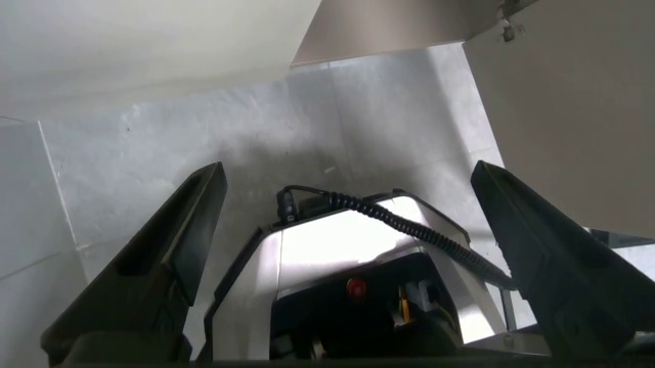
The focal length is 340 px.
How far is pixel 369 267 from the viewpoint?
0.500 m

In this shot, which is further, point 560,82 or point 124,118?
point 124,118

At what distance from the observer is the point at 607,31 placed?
1.379ft

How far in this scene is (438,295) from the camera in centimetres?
52.7

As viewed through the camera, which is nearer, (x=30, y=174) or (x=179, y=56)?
(x=179, y=56)

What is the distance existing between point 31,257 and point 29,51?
40.1 centimetres

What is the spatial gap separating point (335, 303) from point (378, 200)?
16.4 cm

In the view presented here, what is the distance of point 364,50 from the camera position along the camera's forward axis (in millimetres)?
577

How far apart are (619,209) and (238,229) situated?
650 mm

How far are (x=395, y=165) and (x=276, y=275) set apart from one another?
0.404 meters

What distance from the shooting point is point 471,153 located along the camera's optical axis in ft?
2.635

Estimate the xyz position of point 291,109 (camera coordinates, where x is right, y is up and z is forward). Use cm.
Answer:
(-6.8, 16.1, 68.5)

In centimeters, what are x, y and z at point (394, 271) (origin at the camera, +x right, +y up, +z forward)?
(10.7, -12.7, 51.0)

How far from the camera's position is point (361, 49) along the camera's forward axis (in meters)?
0.575

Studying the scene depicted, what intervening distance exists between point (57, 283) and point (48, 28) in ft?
1.620

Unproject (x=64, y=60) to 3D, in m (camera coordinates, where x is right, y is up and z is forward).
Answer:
(-0.216, 0.107, 0.276)

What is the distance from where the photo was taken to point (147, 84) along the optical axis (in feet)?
1.294

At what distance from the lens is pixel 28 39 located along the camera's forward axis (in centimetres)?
23.1

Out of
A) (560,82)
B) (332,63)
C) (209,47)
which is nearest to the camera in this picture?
(209,47)

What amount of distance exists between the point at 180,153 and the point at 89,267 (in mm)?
262

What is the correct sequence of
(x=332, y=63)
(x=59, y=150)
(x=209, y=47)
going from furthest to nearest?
(x=332, y=63) > (x=59, y=150) > (x=209, y=47)

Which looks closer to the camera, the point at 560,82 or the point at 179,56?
the point at 179,56

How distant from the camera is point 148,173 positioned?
0.622 m
